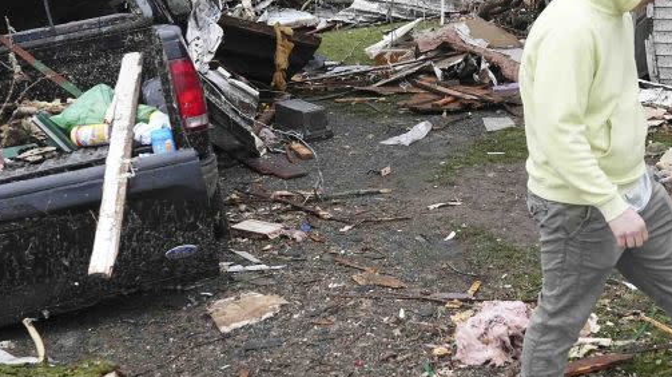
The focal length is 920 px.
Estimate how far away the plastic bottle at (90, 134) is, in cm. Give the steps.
Opposite edges: (70, 137), (110, 133)
Real span ≈ 22.4 cm
Span in pixels = √((110 − 70)² + (137 − 133)²) = 40 px
Distance = focal length × real span / span in pixels = 920 × 22.4 / 40 = 515.2 cm
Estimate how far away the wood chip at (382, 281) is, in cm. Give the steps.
Opposite edges: (352, 278), (404, 284)
Real span ≈ 30.5 cm
Span in pixels = √((404 − 352)² + (284 − 278)²) = 52 px
Distance = focal length × real span / span in pixels = 920 × 30.5 / 52 = 539.6 cm
